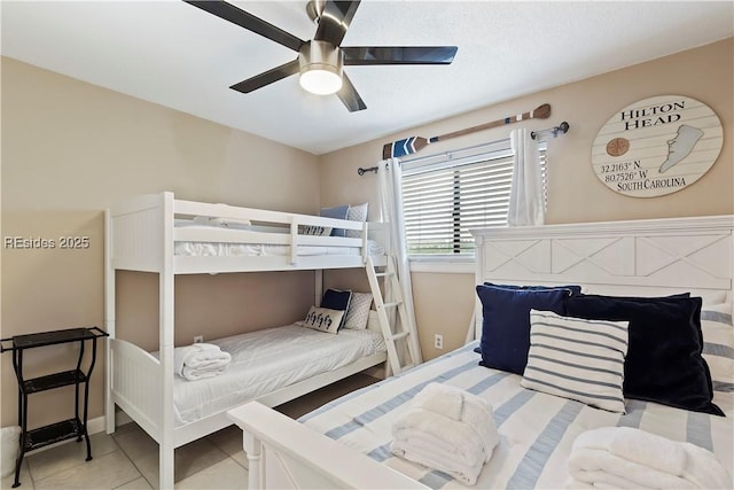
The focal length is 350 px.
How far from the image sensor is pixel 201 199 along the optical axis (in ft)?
9.66

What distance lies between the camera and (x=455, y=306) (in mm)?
2910

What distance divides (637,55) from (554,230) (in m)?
1.10

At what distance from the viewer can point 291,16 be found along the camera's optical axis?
171 centimetres

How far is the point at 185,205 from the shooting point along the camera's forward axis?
6.01 feet

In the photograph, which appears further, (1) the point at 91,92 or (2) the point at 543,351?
(1) the point at 91,92

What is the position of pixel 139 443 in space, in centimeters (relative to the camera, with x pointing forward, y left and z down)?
(223, 146, 128)

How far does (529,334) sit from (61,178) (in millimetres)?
2948

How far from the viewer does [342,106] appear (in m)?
2.73

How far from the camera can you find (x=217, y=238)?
6.59ft

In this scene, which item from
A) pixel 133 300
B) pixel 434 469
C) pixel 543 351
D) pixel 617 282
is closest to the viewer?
pixel 434 469

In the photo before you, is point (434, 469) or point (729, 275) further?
point (729, 275)

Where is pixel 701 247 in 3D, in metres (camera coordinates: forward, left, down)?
(1.82, -1.75, 0.01)

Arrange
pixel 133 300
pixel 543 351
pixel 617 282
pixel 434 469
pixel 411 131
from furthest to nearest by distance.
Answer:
pixel 411 131
pixel 133 300
pixel 617 282
pixel 543 351
pixel 434 469

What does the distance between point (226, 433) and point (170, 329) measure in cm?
104

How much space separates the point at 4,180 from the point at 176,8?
4.92ft

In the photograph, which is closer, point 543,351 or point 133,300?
point 543,351

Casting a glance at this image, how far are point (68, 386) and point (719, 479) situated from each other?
3.10 m

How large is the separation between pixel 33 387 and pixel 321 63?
7.78 feet

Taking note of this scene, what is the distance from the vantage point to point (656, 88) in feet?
6.75

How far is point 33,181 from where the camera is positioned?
2.14m

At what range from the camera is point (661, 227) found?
1.92 meters

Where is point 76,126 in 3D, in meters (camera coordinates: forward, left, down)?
(2.30, 1.93, -0.78)
